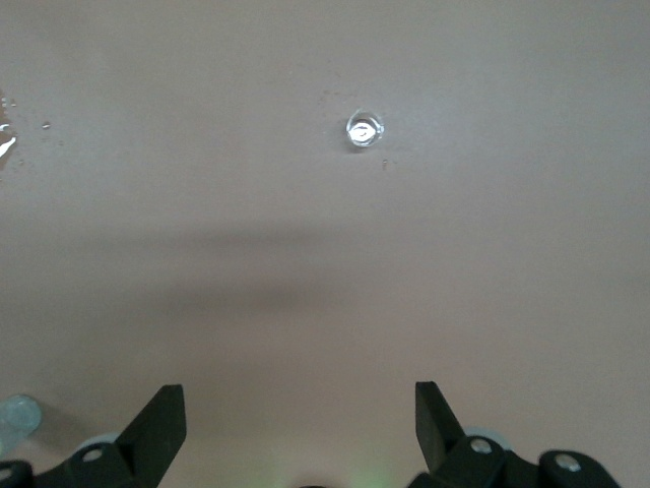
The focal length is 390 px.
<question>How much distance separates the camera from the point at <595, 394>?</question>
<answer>Looks like 641 millimetres.</answer>
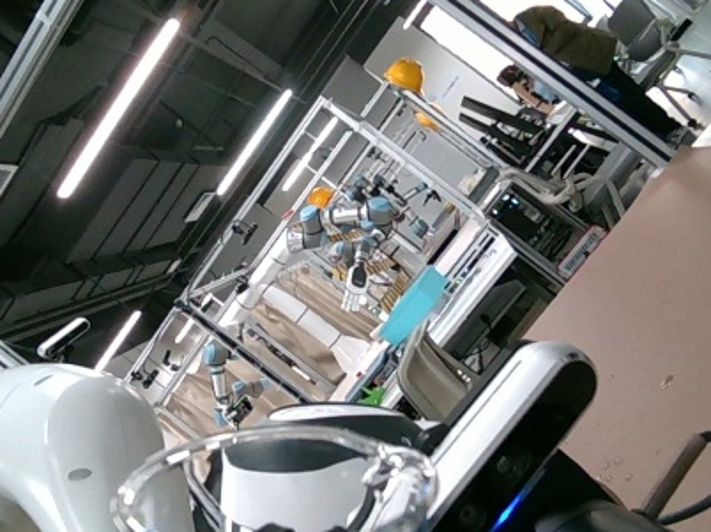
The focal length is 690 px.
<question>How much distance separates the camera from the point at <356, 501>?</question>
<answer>Looks like 128 millimetres.</answer>
